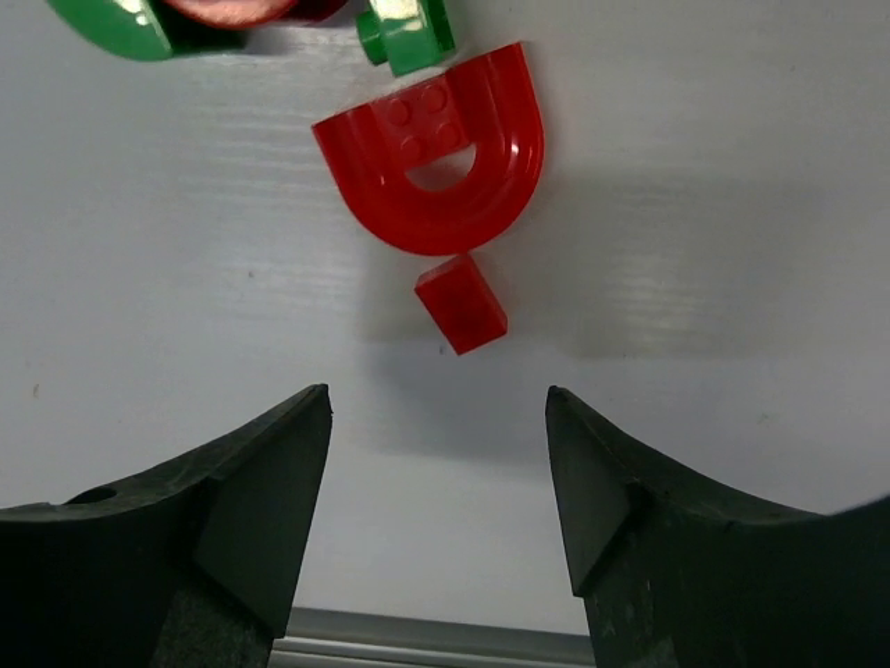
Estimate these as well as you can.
1. Lowering the maximum range of a depth filter until one of the red lego near (455, 292) or the green lego near (406, 34) is dropped, which goes first?
the red lego
2. In 'the green lego near (406, 34) is ___ the camera than the red lego near (455, 292)', which phrase, farther from or closer to, would make the sentence right?
closer to
3. If you spun the picture half a turn, which of the red lego near (455, 292) or the green lego near (406, 34) would sit higher in the frame?
the red lego
